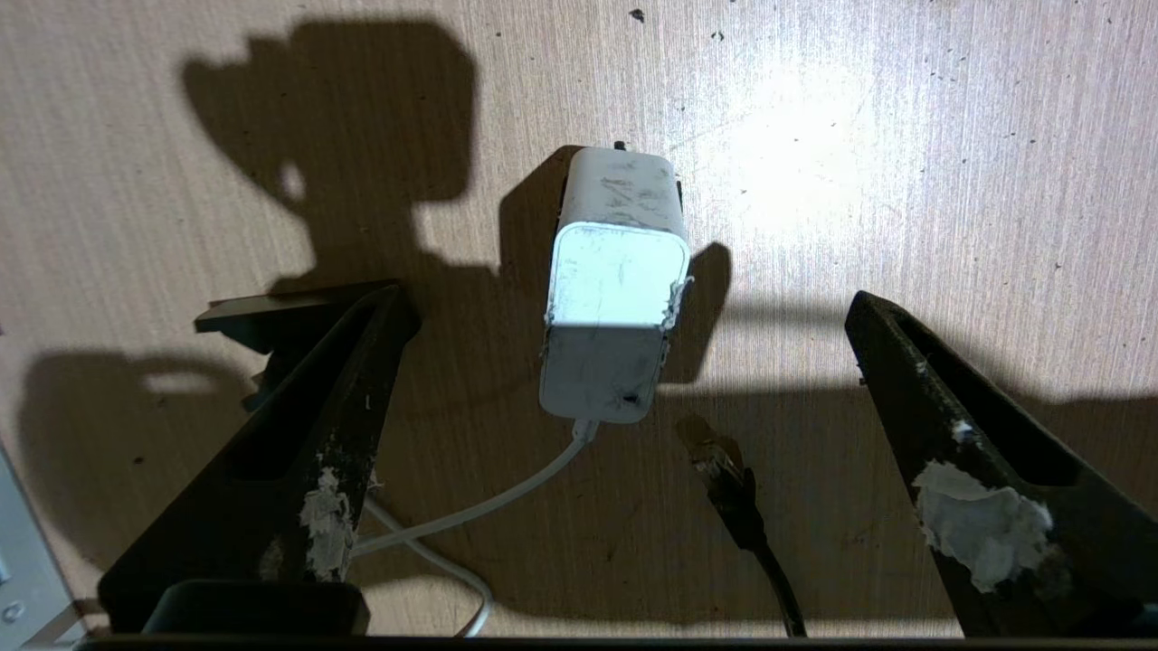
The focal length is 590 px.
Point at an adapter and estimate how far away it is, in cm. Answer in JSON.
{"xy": [615, 289], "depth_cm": 13.3}
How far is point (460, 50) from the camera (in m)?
0.170
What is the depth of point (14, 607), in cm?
21.5
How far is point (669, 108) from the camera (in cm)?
17.8
